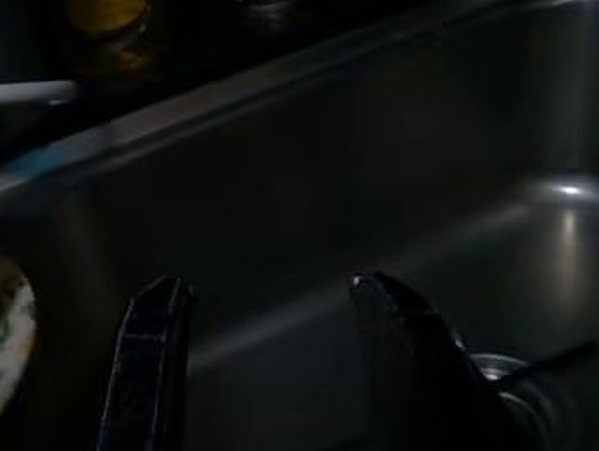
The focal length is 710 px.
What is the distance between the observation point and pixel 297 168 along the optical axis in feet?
1.717

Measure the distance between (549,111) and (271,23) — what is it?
0.242 m

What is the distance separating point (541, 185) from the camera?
619 mm

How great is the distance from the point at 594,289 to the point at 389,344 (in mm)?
515

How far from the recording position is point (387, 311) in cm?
9.9

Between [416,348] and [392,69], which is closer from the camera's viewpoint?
[416,348]

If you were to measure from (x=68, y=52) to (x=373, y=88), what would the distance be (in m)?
0.226

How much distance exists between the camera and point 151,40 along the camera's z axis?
50.0 centimetres

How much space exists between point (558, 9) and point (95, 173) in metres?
0.377

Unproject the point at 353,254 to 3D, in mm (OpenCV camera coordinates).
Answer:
(42, 23, 577)

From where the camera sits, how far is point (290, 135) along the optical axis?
51.0 cm

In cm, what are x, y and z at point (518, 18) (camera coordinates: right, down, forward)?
(16.7, -15.9, 55.7)

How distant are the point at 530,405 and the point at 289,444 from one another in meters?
0.168

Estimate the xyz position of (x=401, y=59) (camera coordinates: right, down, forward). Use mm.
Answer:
(74, -123, 529)

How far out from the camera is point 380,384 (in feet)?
0.313

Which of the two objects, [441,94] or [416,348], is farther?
[441,94]

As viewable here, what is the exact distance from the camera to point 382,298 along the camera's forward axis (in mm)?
103

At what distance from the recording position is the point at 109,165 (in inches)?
17.98

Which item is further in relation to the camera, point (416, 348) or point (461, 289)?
point (461, 289)

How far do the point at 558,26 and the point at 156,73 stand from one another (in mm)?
317

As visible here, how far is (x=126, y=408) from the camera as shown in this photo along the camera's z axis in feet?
0.279
